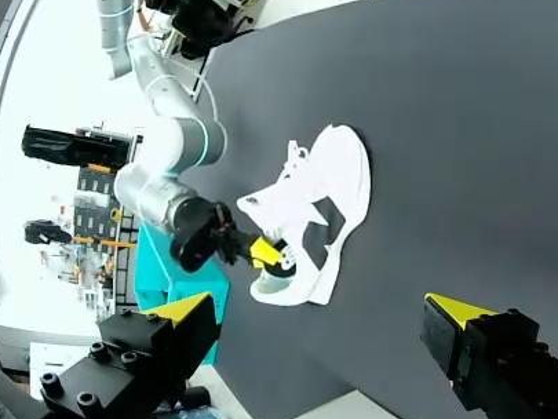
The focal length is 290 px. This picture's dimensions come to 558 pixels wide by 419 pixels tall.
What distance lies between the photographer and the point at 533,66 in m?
0.224

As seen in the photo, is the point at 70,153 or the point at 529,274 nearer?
the point at 529,274

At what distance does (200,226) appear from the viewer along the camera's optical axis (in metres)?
0.423

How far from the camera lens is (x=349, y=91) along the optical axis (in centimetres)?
47.1

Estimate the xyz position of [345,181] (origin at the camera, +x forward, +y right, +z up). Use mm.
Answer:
(405, 94, 40)

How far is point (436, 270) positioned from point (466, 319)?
0.292 meters

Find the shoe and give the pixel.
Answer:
[316, 195]

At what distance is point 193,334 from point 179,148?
0.459 meters

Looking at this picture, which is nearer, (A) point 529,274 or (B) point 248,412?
(A) point 529,274

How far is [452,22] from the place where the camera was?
316 millimetres

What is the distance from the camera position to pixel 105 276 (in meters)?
2.868

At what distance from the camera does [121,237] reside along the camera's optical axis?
3.180m

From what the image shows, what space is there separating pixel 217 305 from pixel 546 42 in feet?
2.741

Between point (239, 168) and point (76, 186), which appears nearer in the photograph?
point (239, 168)

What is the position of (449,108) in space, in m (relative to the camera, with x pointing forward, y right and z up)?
(0.324, 0.226, 0.135)

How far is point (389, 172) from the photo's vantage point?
394 millimetres

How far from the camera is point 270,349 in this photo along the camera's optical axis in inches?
21.94

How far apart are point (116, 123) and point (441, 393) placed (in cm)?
338.5
